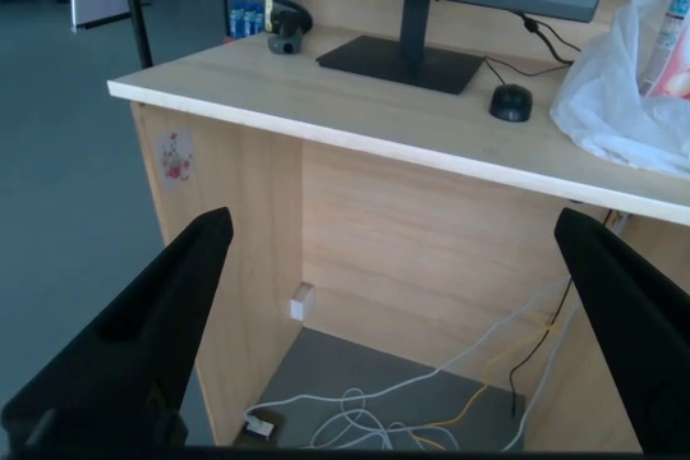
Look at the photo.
**Set the gripper width for the black computer mouse: how wide is it? Tell me briefly.**
The black computer mouse: about 4.9 centimetres.

**Please report the distance between the lens and the translucent white plastic shopping bag. Tell me briefly.**
42.6 centimetres, roughly.

